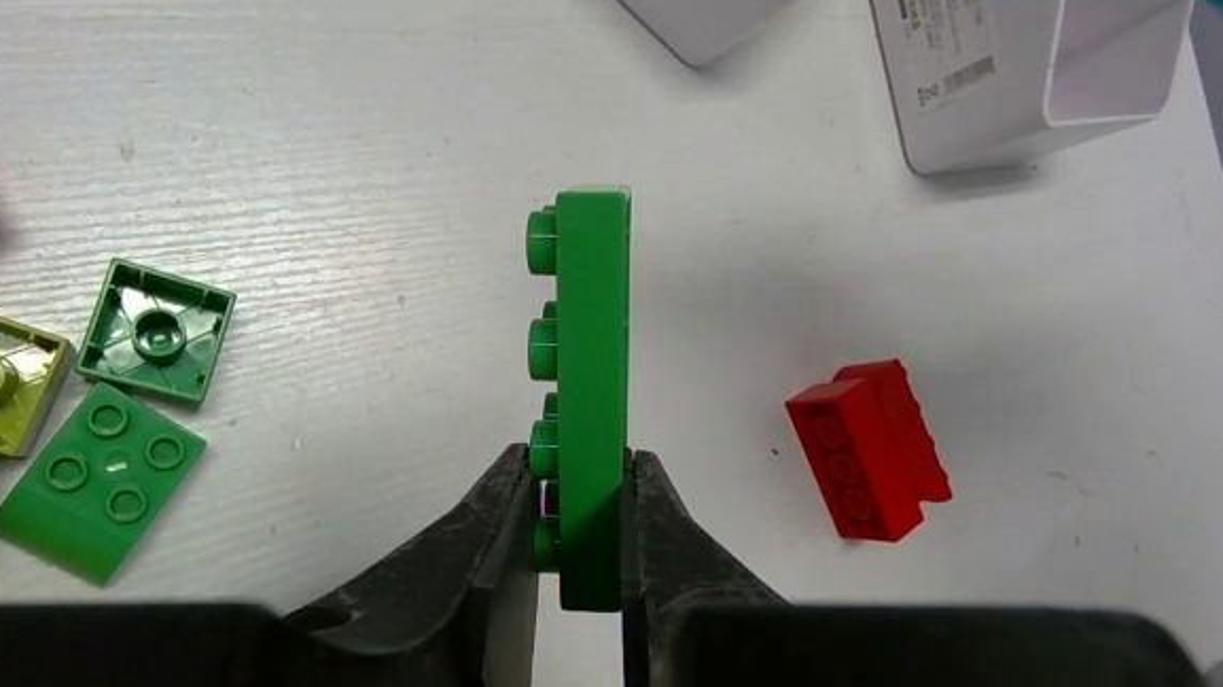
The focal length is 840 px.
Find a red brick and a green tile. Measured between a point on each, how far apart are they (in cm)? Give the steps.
Red brick: pixel (867, 452), depth ≈ 32.4 cm
Green tile: pixel (96, 480), depth ≈ 21.5 cm
Difference in the image plane ≈ 23.4 cm
Depth difference = 32.4 − 21.5 = 10.9 cm
Straight-line distance = √(difference in the image plane² + depth difference²) = √(23.4² + 10.9²) = 25.8 cm
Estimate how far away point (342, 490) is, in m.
0.262
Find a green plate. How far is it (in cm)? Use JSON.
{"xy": [588, 389], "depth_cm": 12.1}
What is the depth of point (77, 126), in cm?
23.7
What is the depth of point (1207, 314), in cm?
50.6
